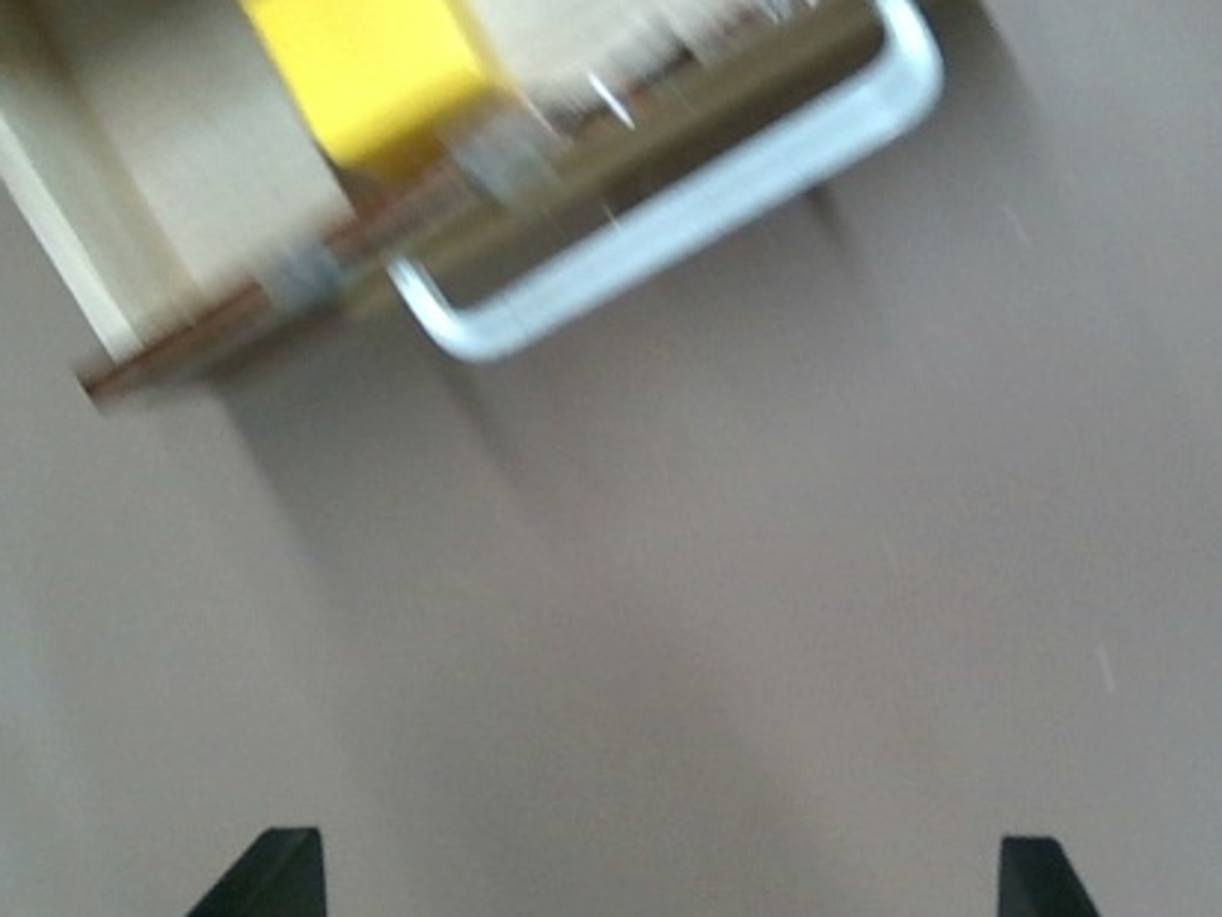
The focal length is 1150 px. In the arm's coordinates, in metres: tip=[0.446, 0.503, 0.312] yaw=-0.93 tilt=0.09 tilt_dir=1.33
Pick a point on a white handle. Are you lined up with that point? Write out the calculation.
White handle: at (864, 114)
Where the gripper would land: (762, 553)
Gap right in the image ≈ 0.035 m
Gap up in the image ≈ 0.141 m
Image right, in the arm's axes = (cos(yaw), sin(yaw)) = (cos(-0.93), sin(-0.93)) = (0.598, -0.802)
Image up, in the arm's axes = (-sin(yaw), cos(yaw)) = (0.802, 0.598)
Move = gap right × image right + gap up × image up = 0.035 × (0.598, -0.802) + 0.141 × (0.802, 0.598) = (0.134, 0.056) m
New position = tip + move = (0.446, 0.503) + (0.134, 0.056) = (0.580, 0.559) m
Distance to move = √(0.134² + 0.056²) = 0.145 m
Lined up (within 0.02 m)? 0.145 ≥ 0.02, so no
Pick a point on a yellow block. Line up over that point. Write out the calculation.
Yellow block: at (363, 19)
Where the gripper would land: (762, 553)
Gap right in the image ≈ -0.096 m
Gap up in the image ≈ 0.167 m
Image right, in the arm's axes = (cos(yaw), sin(yaw)) = (cos(-0.93), sin(-0.93)) = (0.598, -0.802)
Image up, in the arm's axes = (-sin(yaw), cos(yaw)) = (0.802, 0.598)
Move = gap right × image right + gap up × image up = -0.096 × (0.598, -0.802) + 0.167 × (0.802, 0.598) = (0.077, 0.177) m
New position = tip + move = (0.446, 0.503) + (0.077, 0.177) = (0.523, 0.680) m
Distance to move = √(0.077² + 0.177²) = 0.193 m
Lined up before moving (within 0.02 m)? 0.193 ≥ 0.02, so no
